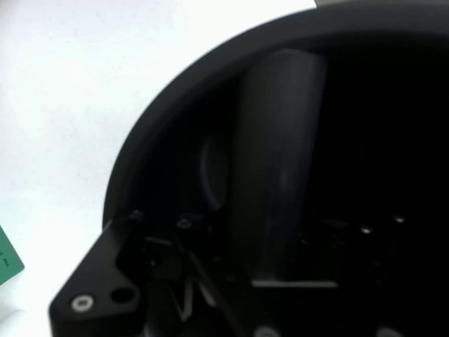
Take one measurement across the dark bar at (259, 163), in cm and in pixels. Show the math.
Real span: about 2.8 cm
Opposite edges: (232, 159), (309, 171)
Apparent span = sqrt((309 - 232)^2 + (171 - 159)^2) = 78 px
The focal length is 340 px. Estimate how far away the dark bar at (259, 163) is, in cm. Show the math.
Depth = focal length * real span / apparent span = 340 * 2.8 / 78 = 12.2 cm
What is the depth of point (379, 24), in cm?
10.4
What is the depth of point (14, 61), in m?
0.433
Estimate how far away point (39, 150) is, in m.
0.449
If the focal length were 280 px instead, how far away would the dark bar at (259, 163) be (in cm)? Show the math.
Depth = focal length * real span / apparent span = 280 * 2.8 / 78 = 10.1 cm
